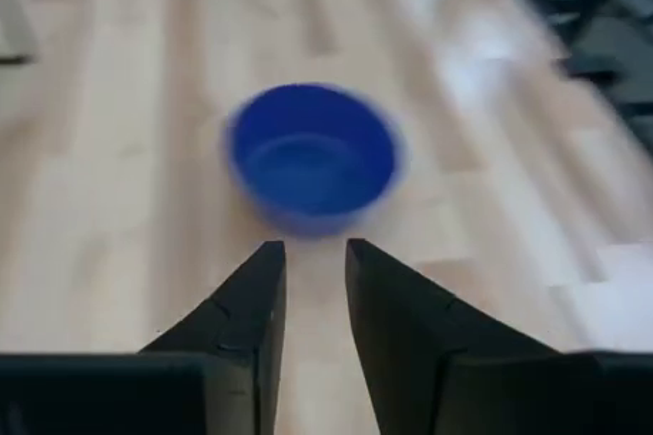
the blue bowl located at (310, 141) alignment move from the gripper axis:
right 1.5 cm and down 3.9 cm
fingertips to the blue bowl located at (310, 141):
26.3 cm
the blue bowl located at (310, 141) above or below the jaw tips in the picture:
above
